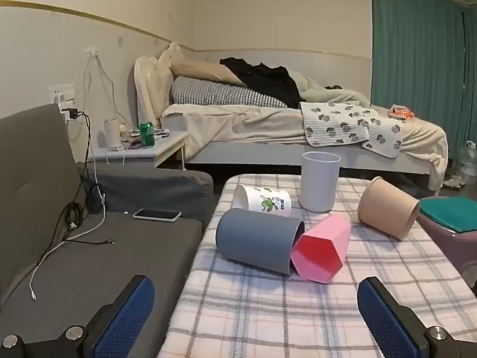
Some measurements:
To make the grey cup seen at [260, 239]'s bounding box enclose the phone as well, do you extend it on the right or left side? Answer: left
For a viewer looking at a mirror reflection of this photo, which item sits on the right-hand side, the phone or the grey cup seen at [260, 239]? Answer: the phone
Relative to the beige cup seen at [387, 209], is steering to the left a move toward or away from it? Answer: away from
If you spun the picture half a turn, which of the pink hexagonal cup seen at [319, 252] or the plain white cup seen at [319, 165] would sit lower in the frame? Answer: the plain white cup
